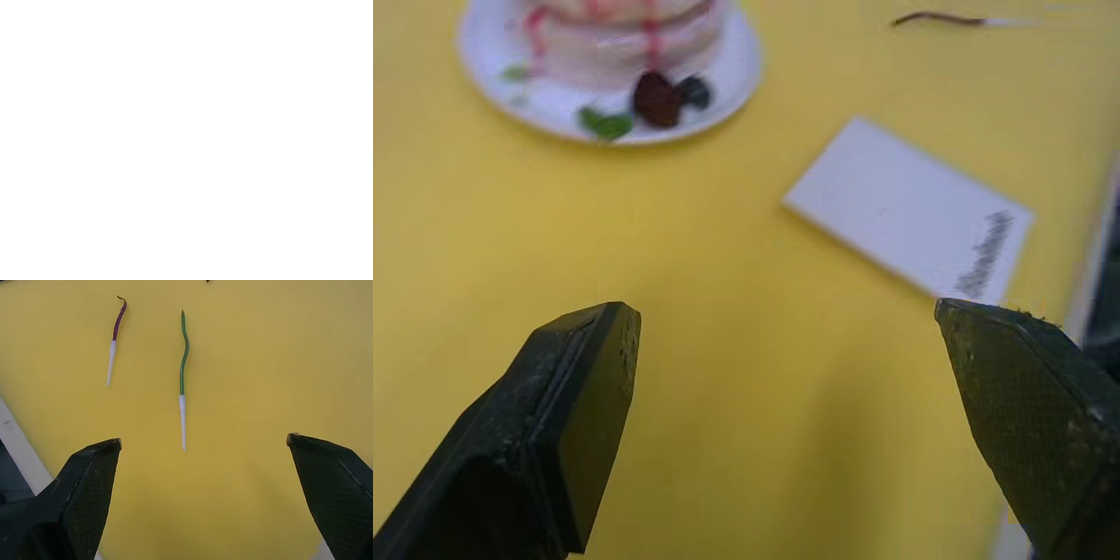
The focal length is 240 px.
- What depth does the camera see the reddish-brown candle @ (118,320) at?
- approximately 20.6 centimetres
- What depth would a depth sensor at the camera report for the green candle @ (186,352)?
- approximately 19.3 centimetres
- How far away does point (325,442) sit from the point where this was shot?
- approximately 8.4 centimetres
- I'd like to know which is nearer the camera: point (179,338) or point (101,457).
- point (101,457)
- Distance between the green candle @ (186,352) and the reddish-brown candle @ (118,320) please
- approximately 6.9 centimetres
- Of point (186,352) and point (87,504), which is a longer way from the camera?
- point (186,352)
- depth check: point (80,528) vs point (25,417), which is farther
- point (25,417)
